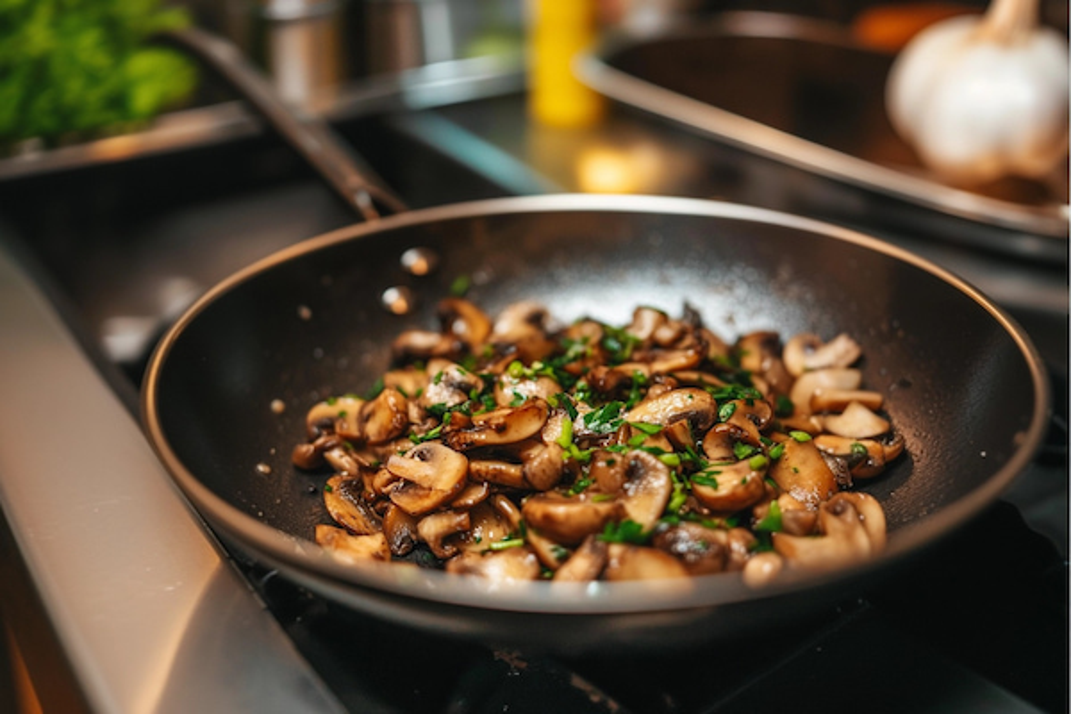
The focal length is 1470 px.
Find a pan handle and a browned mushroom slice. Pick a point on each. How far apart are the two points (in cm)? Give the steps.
Pan handle: at (295, 125), depth ≈ 59.3 cm
Browned mushroom slice: at (500, 427), depth ≈ 43.3 cm
Offset across the image ≈ 14.3 cm
Depth offset = 59.3 - 43.3 = 16.0 cm
Distance = sqrt(offset across the image^2 + depth offset^2) = sqrt(14.3^2 + 16.0^2) = 21.5 cm
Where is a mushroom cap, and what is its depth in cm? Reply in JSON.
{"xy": [677, 409], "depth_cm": 44.0}
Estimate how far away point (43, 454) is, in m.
0.47
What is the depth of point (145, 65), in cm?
74.4
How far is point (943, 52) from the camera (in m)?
0.65
